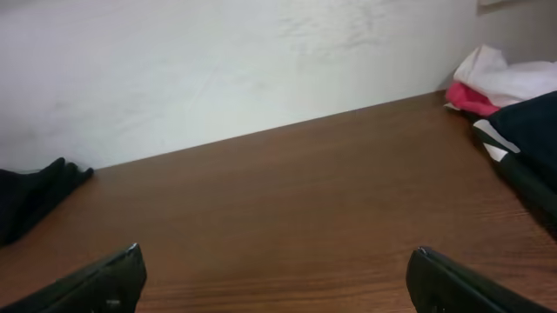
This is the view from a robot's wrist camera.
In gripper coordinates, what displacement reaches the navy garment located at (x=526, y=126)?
Right: 29.8cm, then down: 3.6cm, then forward: 24.9cm

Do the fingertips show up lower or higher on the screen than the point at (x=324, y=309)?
Higher

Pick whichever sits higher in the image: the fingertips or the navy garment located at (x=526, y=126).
The navy garment located at (x=526, y=126)

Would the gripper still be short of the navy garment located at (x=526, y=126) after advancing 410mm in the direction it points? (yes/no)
No

